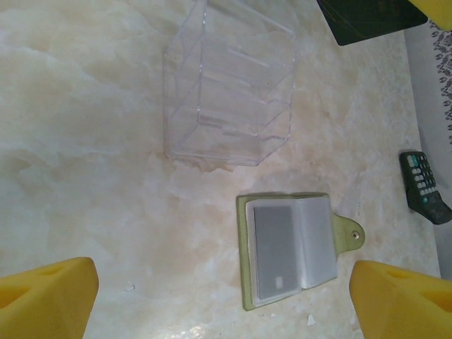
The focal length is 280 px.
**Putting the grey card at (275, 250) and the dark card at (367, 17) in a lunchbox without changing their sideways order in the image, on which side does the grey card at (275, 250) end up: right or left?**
left

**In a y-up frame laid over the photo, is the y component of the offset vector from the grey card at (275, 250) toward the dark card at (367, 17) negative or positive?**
positive

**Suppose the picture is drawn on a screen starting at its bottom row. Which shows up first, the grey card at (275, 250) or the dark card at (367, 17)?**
the grey card

